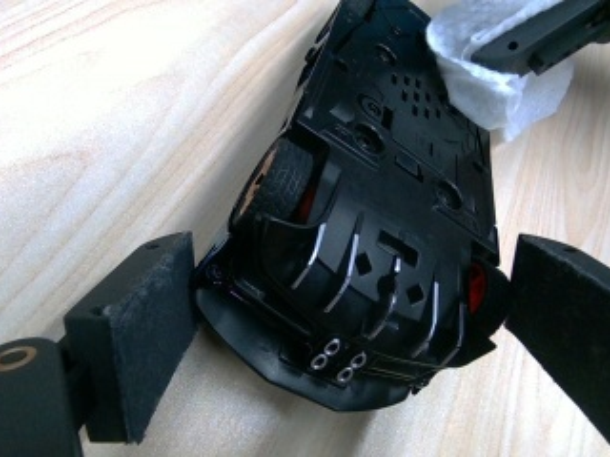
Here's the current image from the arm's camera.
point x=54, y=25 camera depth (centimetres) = 12.8
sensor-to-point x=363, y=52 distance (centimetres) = 11.3
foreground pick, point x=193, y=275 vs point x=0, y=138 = point x=193, y=275
